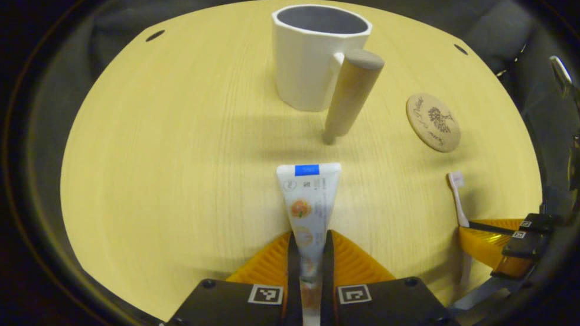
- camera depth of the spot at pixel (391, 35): 25.3 centimetres.
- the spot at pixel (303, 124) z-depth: 18.7 centimetres.
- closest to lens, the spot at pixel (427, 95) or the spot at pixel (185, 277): The spot at pixel (185, 277).
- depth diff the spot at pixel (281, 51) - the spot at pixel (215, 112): -6.2 centimetres.
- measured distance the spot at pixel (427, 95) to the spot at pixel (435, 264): 25.6 centimetres.
